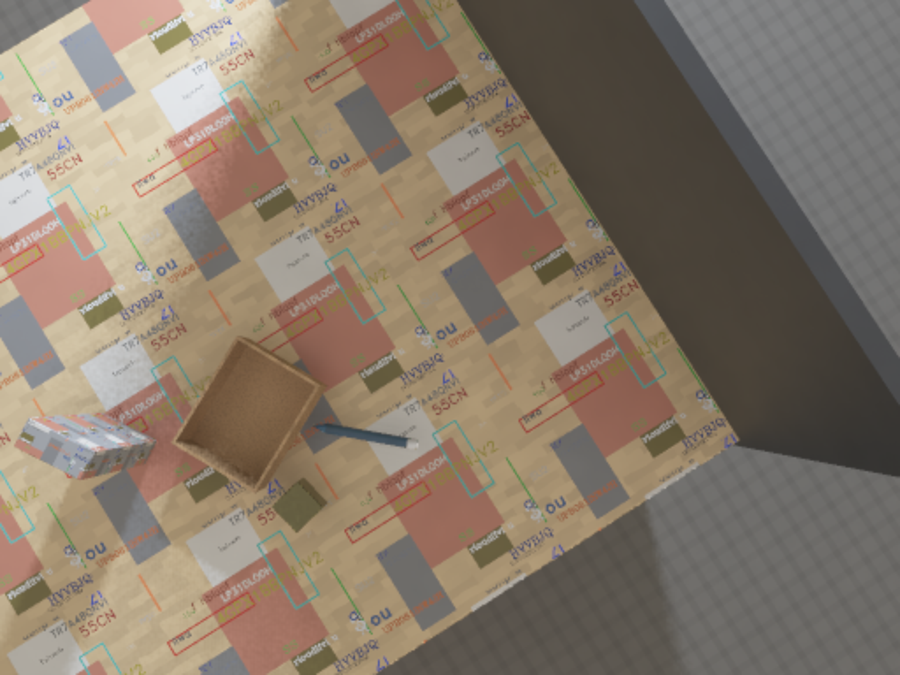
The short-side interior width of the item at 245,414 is 11 centimetres.
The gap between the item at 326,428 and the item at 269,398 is 1 centimetre.
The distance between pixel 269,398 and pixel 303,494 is 13 centimetres.
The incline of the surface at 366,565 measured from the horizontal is 0°.
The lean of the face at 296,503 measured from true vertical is 90°.
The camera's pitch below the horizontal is 87°.
